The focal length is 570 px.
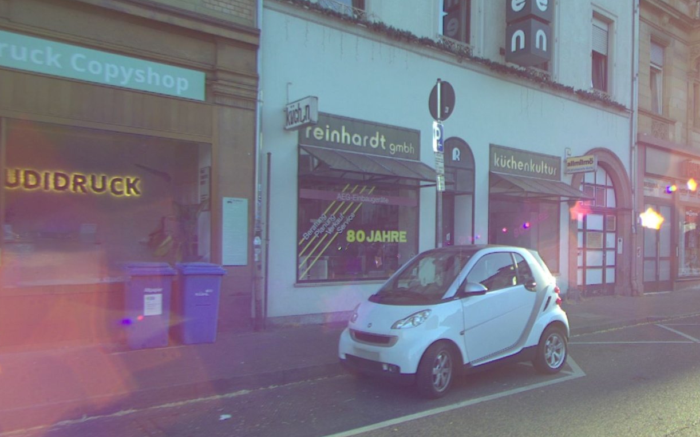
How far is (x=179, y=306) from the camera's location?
8.30m

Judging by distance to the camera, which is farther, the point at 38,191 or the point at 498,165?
the point at 498,165

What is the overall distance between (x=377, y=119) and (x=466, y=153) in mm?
2623

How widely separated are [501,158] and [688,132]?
9557 millimetres

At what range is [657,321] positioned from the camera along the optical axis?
36.1 ft

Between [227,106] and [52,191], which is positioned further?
[52,191]

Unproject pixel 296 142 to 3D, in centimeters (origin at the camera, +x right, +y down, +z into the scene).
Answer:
(-87, -122, 973)

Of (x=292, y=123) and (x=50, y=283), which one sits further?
(x=292, y=123)

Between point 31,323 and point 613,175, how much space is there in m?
14.2

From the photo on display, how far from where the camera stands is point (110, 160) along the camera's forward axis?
1132cm

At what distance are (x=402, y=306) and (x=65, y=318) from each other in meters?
4.51

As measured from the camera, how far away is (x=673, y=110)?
17223mm

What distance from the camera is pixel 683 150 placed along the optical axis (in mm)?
17543

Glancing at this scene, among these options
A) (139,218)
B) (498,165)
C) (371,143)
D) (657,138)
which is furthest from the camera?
(657,138)

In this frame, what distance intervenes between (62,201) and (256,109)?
424 centimetres

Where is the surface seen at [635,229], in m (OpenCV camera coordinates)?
(8.29, 0.28, 15.68)

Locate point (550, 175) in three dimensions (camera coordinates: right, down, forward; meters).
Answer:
(4.93, -1.03, 13.55)

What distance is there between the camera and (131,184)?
11480 mm

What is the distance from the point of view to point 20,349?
24.5ft

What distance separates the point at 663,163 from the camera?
54.3ft

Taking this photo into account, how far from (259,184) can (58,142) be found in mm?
4172

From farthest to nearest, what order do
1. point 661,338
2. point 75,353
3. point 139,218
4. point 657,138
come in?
point 657,138
point 139,218
point 661,338
point 75,353

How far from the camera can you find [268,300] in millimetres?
9265
